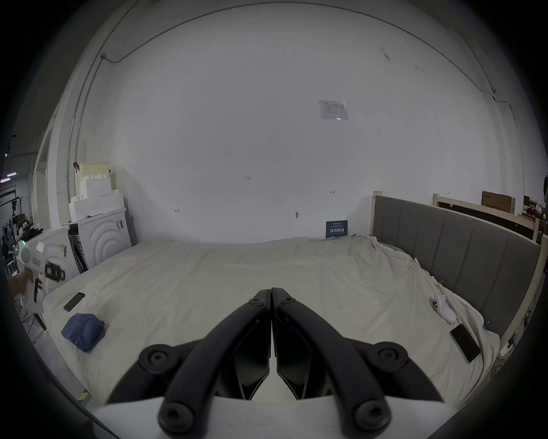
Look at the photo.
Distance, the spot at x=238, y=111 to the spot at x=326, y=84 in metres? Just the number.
0.726
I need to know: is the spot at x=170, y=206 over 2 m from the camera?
No.
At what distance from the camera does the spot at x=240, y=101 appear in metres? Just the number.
1.004
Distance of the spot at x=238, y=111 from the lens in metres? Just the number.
1.023
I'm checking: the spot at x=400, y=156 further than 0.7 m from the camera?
Yes.
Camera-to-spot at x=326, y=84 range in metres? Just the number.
0.939
